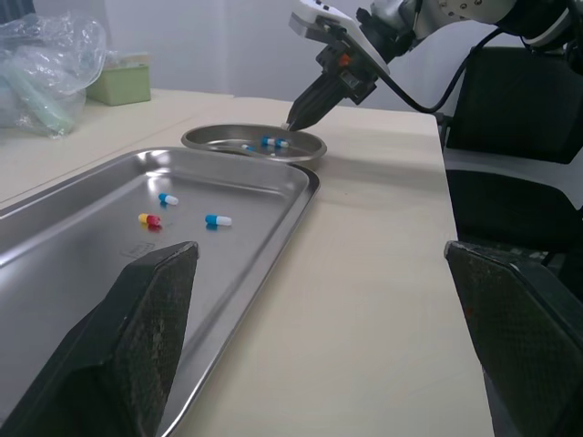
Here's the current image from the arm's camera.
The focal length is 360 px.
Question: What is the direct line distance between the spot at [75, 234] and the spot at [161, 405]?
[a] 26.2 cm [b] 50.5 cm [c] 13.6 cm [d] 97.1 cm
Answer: [a]

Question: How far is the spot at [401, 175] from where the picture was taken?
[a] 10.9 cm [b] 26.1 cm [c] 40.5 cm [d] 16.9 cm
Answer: [c]

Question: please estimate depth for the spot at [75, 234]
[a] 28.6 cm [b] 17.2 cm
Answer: [a]

